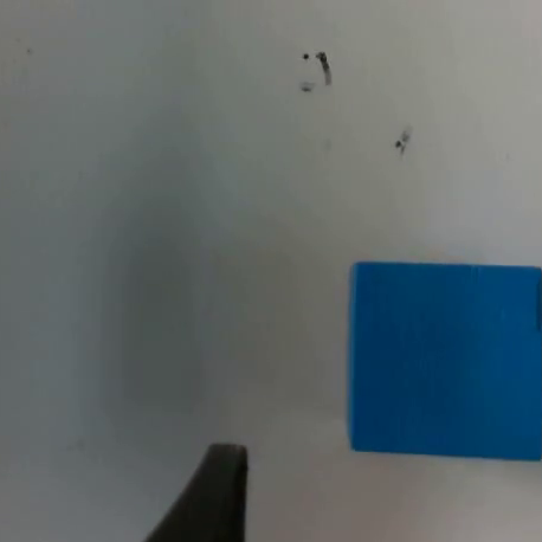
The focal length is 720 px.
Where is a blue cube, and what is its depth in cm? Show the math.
Pixel: (447, 336)
Edge pixels: (444, 454), (450, 265)
Span in the image = sqrt((450 - 444)**2 + (454 - 265)**2) = 189 px
Real span ~ 4.9 cm
Distance = focal length * real span / span in the image = 720 * 4.9 / 189 = 18.7 cm
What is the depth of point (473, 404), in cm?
18.5
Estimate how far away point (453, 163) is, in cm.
23.7
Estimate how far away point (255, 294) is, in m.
0.24
